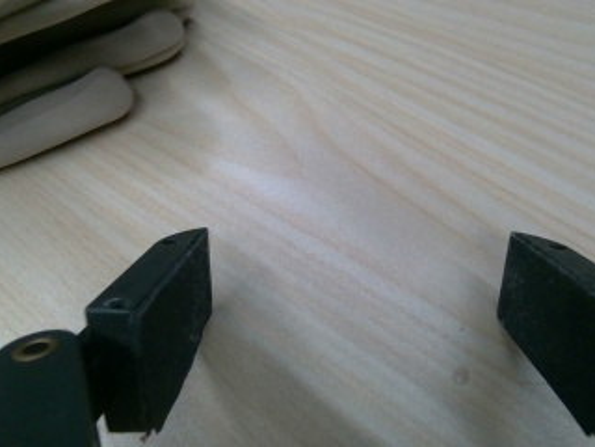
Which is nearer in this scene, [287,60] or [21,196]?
[21,196]

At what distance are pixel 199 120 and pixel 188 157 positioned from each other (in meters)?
0.02

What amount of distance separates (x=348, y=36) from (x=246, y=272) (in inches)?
4.07

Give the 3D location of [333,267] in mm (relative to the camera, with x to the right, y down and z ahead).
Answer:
(10, 12, 112)

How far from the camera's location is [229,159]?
0.13 metres

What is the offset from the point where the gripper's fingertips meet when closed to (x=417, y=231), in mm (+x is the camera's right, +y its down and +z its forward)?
(21, -4, 4)

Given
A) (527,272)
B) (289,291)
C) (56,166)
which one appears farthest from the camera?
(56,166)

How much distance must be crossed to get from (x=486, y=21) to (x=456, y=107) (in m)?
0.05

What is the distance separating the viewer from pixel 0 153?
13.1 cm

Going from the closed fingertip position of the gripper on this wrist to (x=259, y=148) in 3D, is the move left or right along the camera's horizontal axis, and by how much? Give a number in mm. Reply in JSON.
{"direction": "left", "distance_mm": 26}

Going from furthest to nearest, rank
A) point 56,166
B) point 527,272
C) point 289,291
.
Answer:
point 56,166 > point 289,291 > point 527,272

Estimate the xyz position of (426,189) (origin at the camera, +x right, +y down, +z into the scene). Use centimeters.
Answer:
(4.0, -1.1, 12.3)

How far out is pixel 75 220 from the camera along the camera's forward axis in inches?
4.85

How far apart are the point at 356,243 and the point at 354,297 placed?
0.02m

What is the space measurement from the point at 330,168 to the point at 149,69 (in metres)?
0.08

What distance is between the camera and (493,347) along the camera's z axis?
0.10m

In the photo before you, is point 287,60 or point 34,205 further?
point 287,60

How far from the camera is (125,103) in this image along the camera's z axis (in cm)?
14.0

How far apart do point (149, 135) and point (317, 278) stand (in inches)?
2.98

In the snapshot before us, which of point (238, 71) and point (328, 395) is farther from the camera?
point (238, 71)

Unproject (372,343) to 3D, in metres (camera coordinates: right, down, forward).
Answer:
(0.019, 0.031, 0.102)

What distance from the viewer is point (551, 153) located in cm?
12.7

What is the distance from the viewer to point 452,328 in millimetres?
103

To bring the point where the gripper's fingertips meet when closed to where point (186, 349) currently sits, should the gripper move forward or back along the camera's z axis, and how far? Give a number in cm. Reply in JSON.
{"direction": "back", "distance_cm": 3.4}

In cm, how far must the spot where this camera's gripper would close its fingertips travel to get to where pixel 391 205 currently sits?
2.1

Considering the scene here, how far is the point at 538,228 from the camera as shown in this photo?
0.12m

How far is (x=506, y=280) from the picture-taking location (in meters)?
0.08
